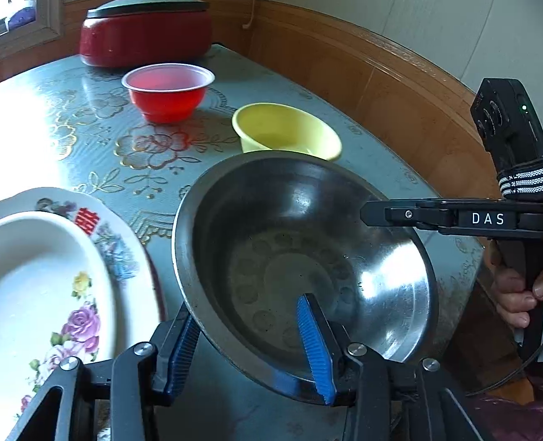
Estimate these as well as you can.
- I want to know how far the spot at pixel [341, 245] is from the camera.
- About 8.1 inches
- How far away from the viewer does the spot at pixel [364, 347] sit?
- About 3.1 inches
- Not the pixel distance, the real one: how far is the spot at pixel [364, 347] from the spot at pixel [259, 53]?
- About 66.7 inches
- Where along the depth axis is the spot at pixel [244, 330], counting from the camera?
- About 5.9 inches
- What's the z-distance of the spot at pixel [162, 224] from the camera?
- About 7.8 inches
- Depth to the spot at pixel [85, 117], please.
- About 10.7 inches
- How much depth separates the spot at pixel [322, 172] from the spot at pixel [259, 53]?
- About 46.1 inches
